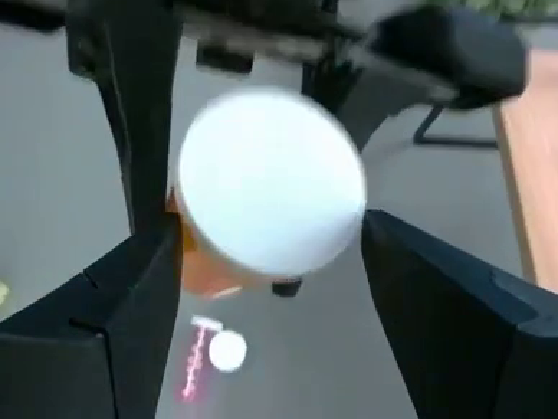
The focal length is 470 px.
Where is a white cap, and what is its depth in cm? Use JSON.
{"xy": [272, 176], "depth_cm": 10.6}
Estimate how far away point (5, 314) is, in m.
0.396
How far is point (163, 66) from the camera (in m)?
0.127
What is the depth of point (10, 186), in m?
0.449
